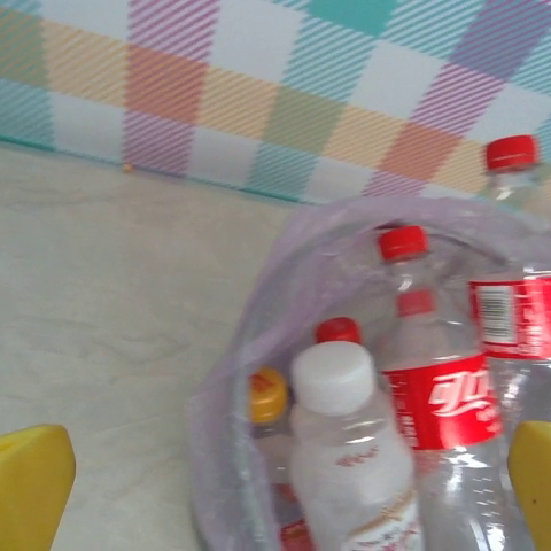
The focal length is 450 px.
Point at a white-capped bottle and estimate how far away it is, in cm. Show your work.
Position in the image: (352, 471)
Edge pixels: (292, 456), (405, 442)
Apparent size = sqrt((405 - 292)^2 + (456 - 442)^2) = 114 px
Real size ≈ 6.0 cm
Depth = focal length * real size / apparent size = 450 * 6.0 / 114 = 23.7 cm
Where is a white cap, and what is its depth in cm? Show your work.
Position in the image: (334, 383)
Edge pixels: (292, 378), (374, 378)
Apparent size = 374 - 292 = 82 px
Real size ≈ 4.1 cm
Depth = focal length * real size / apparent size = 450 * 4.1 / 82 = 22.5 cm
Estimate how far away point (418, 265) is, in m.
0.284
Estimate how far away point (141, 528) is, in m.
0.394
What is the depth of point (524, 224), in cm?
28.5
